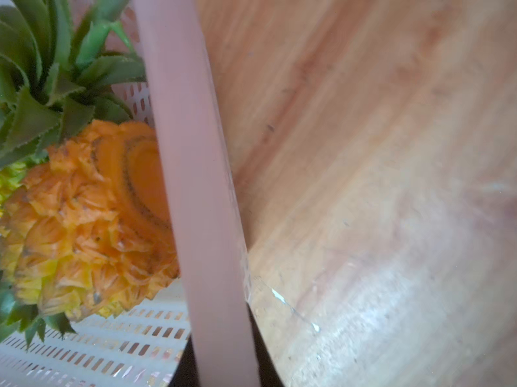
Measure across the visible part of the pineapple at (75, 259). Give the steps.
Real size ~ 7.2 cm
Endpoints: (25, 177), (110, 315)
Size in pixels = sqrt((110 - 25)**2 + (315 - 177)**2) = 162 px
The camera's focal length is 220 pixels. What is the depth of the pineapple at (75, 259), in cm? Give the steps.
Distance = focal length * real size / size in pixels = 220 * 7.2 / 162 = 9.8 cm
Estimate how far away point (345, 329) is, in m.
0.156
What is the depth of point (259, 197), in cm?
17.2
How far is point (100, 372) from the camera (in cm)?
13.8
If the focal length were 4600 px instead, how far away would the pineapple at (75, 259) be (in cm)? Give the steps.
Distance = focal length * real size / size in pixels = 4600 * 7.2 / 162 = 204.4 cm
